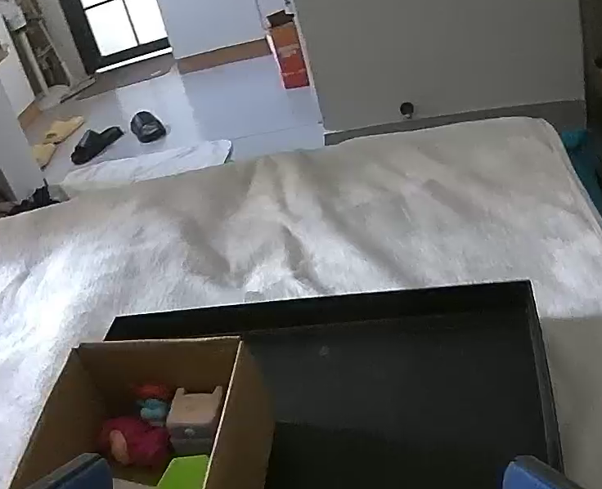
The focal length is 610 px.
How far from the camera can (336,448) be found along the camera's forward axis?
1.492 feet

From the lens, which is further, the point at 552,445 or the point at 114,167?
the point at 114,167

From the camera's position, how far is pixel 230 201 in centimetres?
83.9

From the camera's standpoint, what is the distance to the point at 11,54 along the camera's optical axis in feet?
9.895

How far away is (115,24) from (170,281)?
3162 mm

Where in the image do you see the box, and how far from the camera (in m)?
(235, 468), 0.379 m

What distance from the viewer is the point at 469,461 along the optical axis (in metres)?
0.415

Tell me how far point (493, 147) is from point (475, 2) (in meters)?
1.038

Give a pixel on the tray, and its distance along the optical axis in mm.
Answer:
(411, 428), 453 mm

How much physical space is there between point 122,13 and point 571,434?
3.548m

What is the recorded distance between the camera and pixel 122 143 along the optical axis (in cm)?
244.0

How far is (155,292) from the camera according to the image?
69.7 centimetres

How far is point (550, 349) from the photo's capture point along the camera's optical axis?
1.585 ft

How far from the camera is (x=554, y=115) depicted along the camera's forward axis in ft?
5.647

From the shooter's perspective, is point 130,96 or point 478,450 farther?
point 130,96

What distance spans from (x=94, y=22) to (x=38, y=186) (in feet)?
5.416

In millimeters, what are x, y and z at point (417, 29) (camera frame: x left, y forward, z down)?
(-334, 1675, -632)

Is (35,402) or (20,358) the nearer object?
(35,402)

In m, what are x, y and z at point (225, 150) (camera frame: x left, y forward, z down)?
(0.262, 2.095, -0.328)
